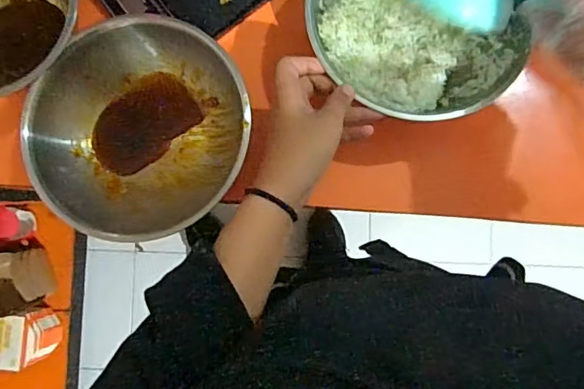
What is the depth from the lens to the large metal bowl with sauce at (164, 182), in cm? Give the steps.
Edges: (20, 126), (252, 126)
Real span across the view ~ 21.7 cm
Span in the image = 252 - 20 = 232 px
Focal length ~ 510 px
Distance from the camera = focal length * real span / span in the image = 510 * 21.7 / 232 = 47.7 cm
